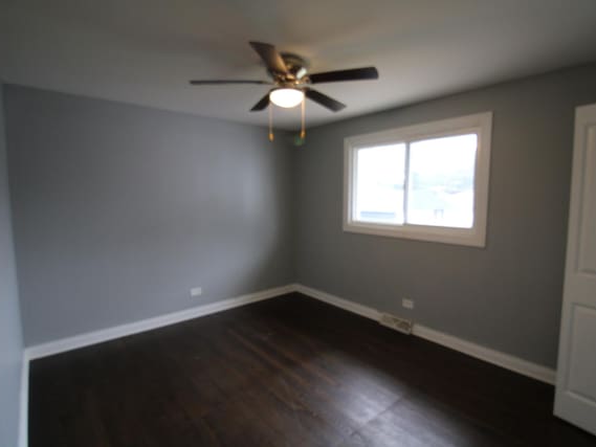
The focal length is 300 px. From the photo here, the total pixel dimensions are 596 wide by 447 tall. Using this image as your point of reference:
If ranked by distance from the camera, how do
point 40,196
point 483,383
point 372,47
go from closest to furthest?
point 372,47, point 483,383, point 40,196

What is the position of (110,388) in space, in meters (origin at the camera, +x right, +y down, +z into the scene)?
(-1.52, 1.34, 2.51)

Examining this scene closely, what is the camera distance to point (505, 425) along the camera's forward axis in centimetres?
198

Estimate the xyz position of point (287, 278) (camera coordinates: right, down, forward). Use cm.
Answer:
(-16, 89, 485)

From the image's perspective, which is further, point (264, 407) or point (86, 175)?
point (86, 175)

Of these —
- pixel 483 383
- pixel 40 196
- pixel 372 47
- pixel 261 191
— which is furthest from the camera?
pixel 261 191

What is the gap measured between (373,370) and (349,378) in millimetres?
265

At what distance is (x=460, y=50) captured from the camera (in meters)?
2.00

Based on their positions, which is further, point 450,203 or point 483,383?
point 450,203

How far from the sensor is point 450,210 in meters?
3.03

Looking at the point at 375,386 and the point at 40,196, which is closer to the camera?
the point at 375,386

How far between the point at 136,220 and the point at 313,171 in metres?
2.42

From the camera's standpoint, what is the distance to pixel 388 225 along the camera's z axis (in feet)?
11.7

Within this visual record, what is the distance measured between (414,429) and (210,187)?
332 cm

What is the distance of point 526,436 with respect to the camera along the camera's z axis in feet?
6.22

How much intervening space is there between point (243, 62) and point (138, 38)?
2.19 feet

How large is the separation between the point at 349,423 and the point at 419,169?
2.54m

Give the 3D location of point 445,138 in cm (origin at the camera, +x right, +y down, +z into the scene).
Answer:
(153, -88, 303)

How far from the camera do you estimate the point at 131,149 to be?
11.0 feet

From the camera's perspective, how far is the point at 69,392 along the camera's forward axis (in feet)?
8.10

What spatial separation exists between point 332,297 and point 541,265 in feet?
8.34

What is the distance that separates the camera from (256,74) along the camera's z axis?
8.06 ft

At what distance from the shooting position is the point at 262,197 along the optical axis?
448 centimetres
